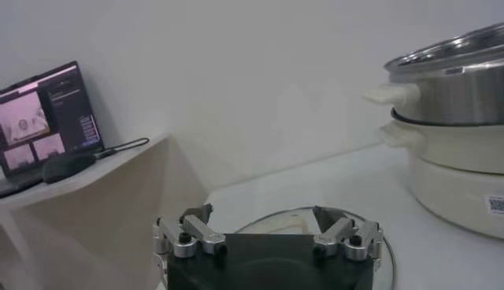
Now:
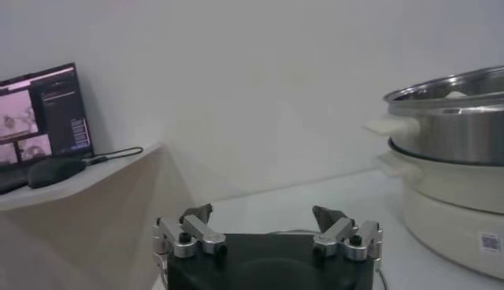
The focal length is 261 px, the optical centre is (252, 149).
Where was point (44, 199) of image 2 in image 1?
[58, 193]
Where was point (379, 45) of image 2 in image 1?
[382, 12]
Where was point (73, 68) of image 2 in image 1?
[76, 66]
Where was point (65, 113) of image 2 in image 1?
[73, 110]
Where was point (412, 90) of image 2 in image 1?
[415, 56]
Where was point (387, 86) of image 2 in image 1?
[392, 55]
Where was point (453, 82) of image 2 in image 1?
[458, 44]
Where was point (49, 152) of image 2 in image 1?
[62, 150]
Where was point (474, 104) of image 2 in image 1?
[478, 60]
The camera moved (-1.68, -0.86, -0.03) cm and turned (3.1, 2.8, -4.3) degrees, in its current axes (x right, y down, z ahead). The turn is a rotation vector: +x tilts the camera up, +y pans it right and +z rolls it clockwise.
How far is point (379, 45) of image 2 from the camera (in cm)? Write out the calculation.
In image 1: (382, 12)
Lens distortion: small
Corrected for the turn = (382, 12) rotated by (-3.1, -2.8, 4.3) degrees = (372, 41)
Shift in x = 372 - 379 = -7 px, too small to triangulate
Depth by eye ~ 62.2 cm
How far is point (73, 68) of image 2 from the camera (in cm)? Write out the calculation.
In image 1: (76, 66)
Lens distortion: small
Corrected for the turn = (76, 66) rotated by (-3.1, -2.8, 4.3) degrees = (67, 65)
Shift in x = 67 - 73 = -6 px, too small to triangulate
Depth by eye ~ 67.9 cm
